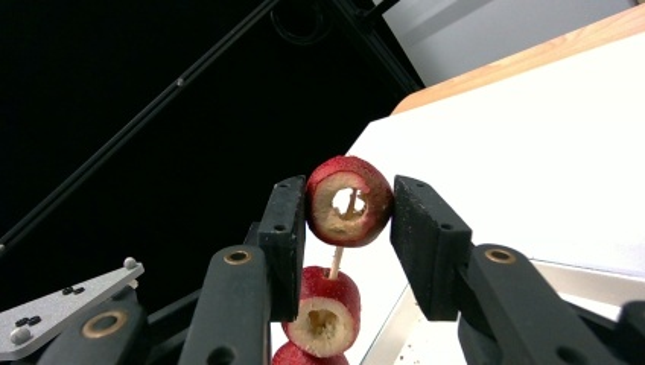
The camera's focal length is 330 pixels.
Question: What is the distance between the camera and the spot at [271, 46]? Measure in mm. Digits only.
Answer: 1387

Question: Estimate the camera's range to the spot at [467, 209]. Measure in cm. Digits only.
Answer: 27.8

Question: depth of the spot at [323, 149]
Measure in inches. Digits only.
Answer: 60.1

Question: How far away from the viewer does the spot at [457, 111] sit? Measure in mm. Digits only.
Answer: 414

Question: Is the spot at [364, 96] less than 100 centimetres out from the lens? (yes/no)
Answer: No

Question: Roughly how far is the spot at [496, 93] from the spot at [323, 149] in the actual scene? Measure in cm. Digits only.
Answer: 117.0

